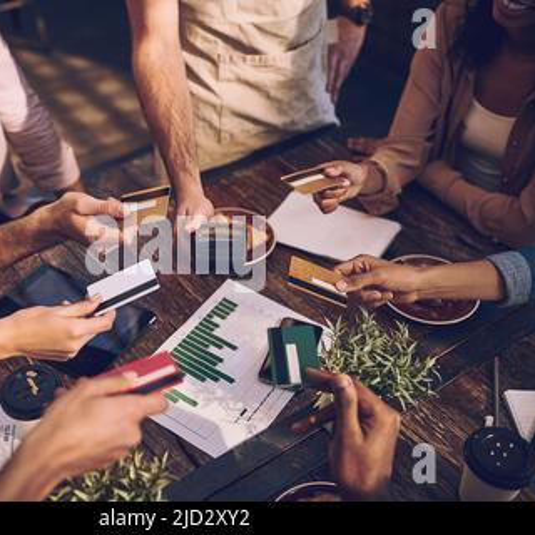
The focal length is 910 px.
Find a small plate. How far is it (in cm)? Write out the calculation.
Pixel: (433, 308)
Opposite edges: (395, 259), (455, 323)
Size in pixels = √((455 − 395)² + (323 − 259)²) = 88 px
Real size ≈ 11.2 cm
Distance from the camera = focal length × real size ÷ size in pixels = 910 × 11.2 ÷ 88 = 115.8 cm
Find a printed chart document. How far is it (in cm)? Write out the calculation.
Pixel: (224, 370)
Opposite edges: (206, 452), (244, 286)
Size in pixels = √((244 − 206)² + (452 − 286)²) = 170 px
Real size ≈ 20.8 cm
Distance from the camera = focal length × real size ÷ size in pixels = 910 × 20.8 ÷ 170 = 111.3 cm
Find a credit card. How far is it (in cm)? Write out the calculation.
Pixel: (151, 373)
Opposite edges: (101, 377), (183, 373)
Size in pixels = √((183 − 101)² + (377 − 373)²) = 82 px
Real size ≈ 8.8 cm
Distance from the camera = focal length × real size ÷ size in pixels = 910 × 8.8 ÷ 82 = 97.7 cm
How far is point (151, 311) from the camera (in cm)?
117.6
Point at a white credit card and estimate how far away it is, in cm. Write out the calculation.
Pixel: (124, 286)
Opposite edges: (91, 296), (154, 273)
Size in pixels = √((154 − 91)² + (296 − 273)²) = 67 px
Real size ≈ 8.3 cm
Distance from the camera = focal length × real size ÷ size in pixels = 910 × 8.3 ÷ 67 = 112.7 cm
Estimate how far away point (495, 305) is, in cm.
116.8
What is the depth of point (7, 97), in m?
1.44
